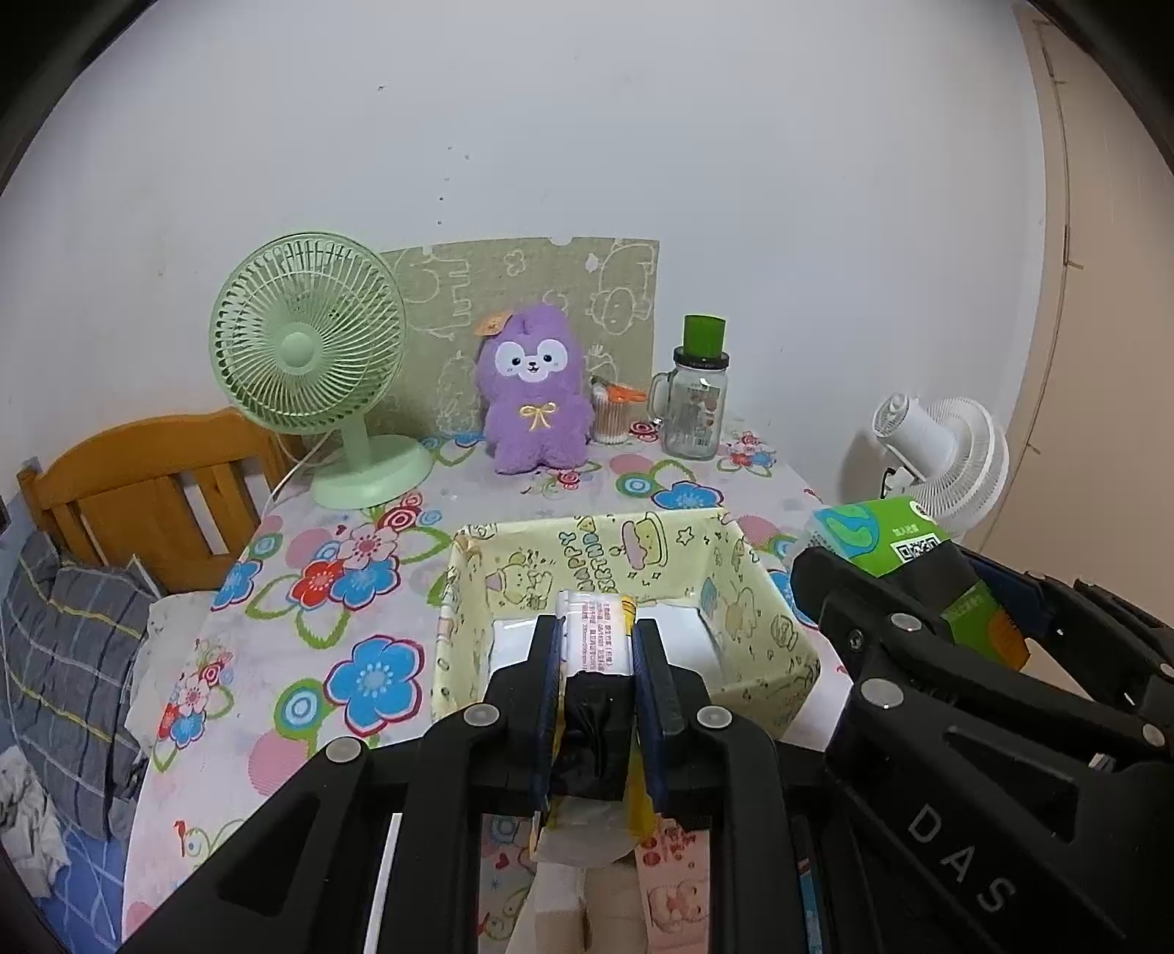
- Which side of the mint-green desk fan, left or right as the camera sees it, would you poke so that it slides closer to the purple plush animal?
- Left.
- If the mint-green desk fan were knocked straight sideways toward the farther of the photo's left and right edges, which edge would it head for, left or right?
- Right.
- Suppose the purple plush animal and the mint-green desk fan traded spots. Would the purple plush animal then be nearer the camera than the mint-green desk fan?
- Yes.
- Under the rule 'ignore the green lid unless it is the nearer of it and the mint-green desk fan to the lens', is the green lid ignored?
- Yes.
